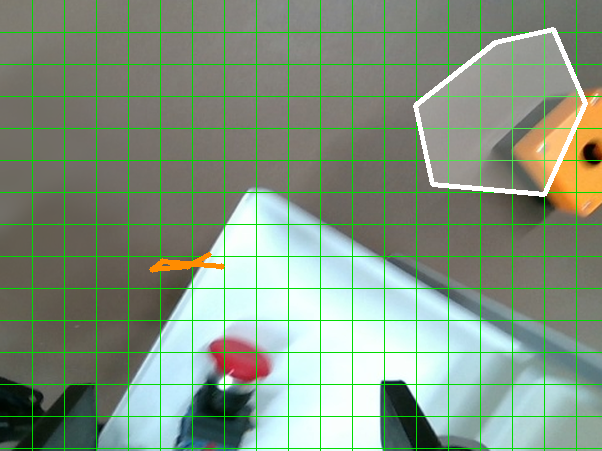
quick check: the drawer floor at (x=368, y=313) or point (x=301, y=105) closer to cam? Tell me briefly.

The drawer floor at (x=368, y=313) is closer.

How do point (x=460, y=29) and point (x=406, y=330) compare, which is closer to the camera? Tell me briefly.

I'd say point (x=406, y=330).

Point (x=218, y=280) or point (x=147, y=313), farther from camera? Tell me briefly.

Looks like point (x=147, y=313).

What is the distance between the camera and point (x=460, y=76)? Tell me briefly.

Roughly 44.4 cm from the viewpoint.

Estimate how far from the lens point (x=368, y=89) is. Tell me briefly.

Roughly 43.3 cm from the viewpoint.

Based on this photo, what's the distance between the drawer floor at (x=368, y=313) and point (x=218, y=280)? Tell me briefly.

Straight line: 9.4 cm.

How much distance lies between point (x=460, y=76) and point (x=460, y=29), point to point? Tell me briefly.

4.1 cm

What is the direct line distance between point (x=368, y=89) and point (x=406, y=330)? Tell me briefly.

About 22.6 cm.

